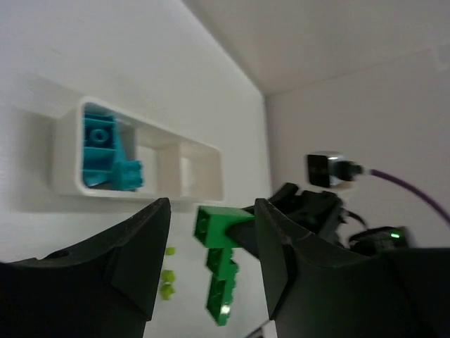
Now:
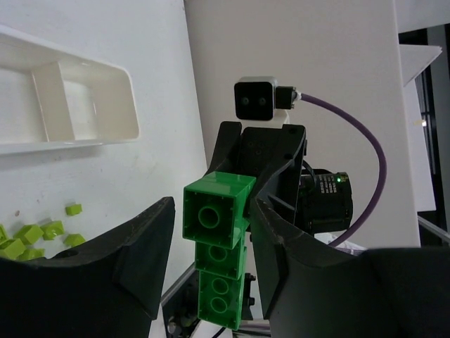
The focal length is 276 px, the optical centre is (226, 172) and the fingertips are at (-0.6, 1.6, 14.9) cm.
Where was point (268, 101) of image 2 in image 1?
[327, 171]
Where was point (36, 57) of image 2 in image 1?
[164, 139]
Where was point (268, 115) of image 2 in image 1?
[327, 183]
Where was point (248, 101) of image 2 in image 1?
[315, 170]
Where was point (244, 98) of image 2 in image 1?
[313, 168]
